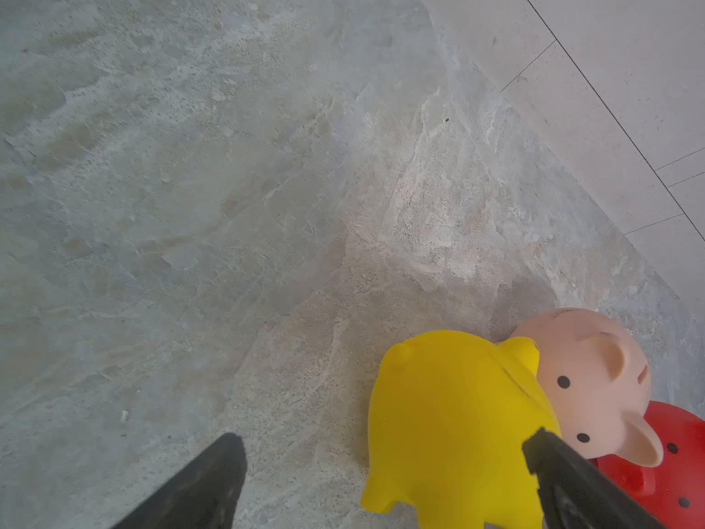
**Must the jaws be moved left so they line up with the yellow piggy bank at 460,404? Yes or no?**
No

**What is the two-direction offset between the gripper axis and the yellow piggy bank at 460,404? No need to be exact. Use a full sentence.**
It's 3 cm to the right and 4 cm down in the gripper's frame.

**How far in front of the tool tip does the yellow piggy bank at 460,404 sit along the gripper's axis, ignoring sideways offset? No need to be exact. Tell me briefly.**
That'd be 4 cm.

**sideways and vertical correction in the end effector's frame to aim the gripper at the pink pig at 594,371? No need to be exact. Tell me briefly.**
Move 13 cm to the right and 6 cm down.

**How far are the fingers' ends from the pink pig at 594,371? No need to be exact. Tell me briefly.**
Looks like 17 cm.

